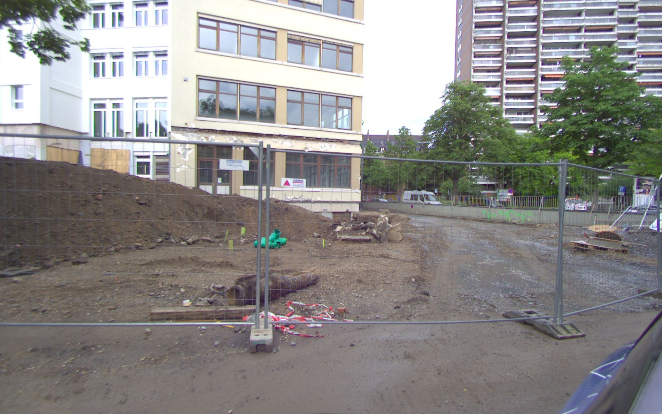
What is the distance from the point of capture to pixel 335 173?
25489mm

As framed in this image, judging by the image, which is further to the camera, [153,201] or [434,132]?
[434,132]

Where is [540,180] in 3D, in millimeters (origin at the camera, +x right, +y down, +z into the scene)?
(30140, -3093, 48240)

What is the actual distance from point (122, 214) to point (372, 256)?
22.6 ft

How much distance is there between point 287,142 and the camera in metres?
23.9

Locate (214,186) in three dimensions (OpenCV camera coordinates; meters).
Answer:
(-7.40, -1.09, 22.62)

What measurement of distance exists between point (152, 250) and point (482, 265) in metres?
8.20

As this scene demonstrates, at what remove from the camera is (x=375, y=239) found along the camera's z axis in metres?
11.4

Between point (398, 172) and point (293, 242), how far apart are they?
33.4 metres

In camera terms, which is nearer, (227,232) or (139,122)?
(227,232)

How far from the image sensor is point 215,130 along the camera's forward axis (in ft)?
73.2

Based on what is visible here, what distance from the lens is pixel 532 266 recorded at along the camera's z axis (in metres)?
8.41

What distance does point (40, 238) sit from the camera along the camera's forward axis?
762 centimetres

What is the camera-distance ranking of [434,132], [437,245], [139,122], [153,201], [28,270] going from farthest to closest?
[434,132], [139,122], [437,245], [153,201], [28,270]

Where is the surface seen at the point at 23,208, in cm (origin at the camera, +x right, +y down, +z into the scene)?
(-725, 12, 820)

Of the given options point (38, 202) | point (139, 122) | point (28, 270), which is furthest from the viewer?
point (139, 122)

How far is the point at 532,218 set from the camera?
22.2m

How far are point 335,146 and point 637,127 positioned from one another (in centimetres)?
1802

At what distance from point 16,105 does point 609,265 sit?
116 feet

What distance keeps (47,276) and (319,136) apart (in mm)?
20250

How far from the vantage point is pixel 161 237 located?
9.56 m

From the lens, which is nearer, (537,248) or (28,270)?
(28,270)

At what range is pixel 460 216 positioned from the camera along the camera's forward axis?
28361mm
